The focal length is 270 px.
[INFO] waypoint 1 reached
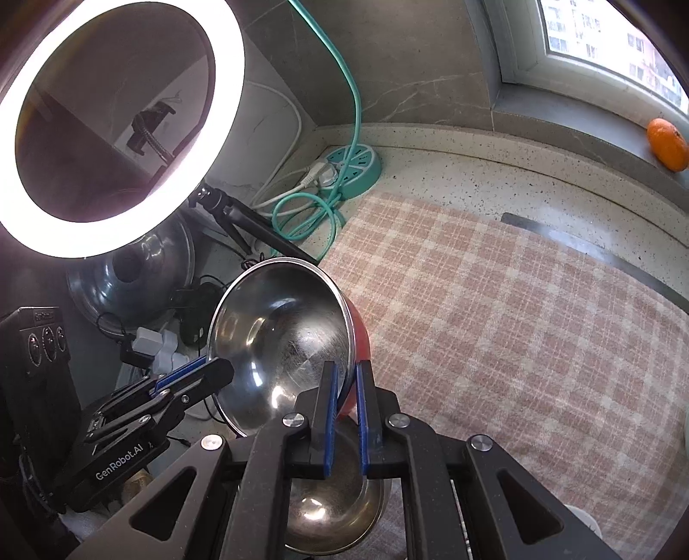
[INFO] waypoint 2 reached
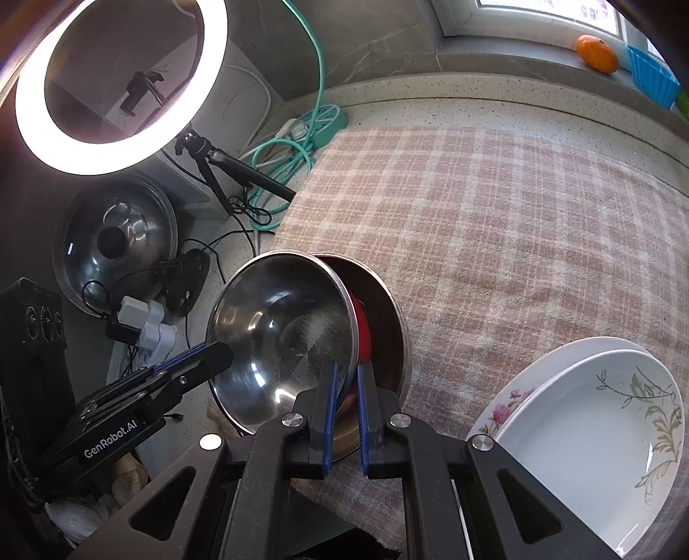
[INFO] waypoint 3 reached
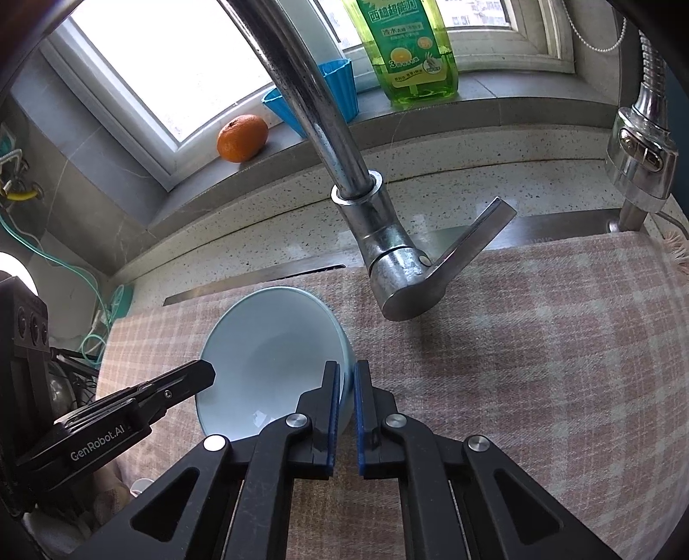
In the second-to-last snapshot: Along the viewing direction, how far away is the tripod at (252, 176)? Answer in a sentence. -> I'd say 312 mm.
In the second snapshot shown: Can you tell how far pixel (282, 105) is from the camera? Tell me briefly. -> Approximately 465 mm.
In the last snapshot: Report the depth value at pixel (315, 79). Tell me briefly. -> Somewhere near 92 mm.
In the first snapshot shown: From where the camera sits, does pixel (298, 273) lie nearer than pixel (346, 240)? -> Yep
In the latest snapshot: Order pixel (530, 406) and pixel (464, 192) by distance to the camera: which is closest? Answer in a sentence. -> Pretty sure it's pixel (530, 406).
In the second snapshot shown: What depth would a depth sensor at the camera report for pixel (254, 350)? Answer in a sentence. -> The camera is 179 mm from pixel (254, 350).
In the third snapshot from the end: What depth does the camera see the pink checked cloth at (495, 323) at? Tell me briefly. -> About 215 mm.
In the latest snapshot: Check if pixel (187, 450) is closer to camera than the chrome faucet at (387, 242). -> Nope
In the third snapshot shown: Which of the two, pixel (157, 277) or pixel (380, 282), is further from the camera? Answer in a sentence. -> I think pixel (157, 277).
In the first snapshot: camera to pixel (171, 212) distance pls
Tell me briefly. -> Approximately 218 mm.
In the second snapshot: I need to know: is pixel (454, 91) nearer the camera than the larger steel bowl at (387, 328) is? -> Nope
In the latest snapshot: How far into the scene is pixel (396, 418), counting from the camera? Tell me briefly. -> About 79 mm from the camera.
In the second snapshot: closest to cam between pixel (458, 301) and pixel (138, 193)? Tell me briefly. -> Looks like pixel (458, 301).
